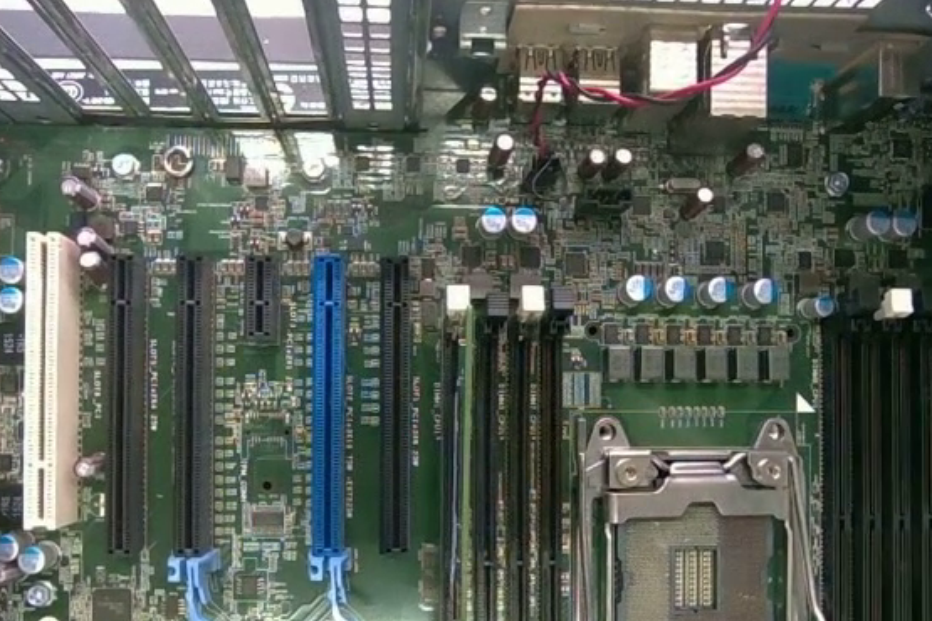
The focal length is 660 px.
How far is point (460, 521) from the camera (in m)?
0.204
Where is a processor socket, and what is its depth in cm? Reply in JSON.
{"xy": [697, 616], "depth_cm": 21.0}
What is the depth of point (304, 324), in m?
0.207
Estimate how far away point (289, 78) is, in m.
0.180
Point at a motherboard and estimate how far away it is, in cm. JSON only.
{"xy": [462, 378], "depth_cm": 20.4}
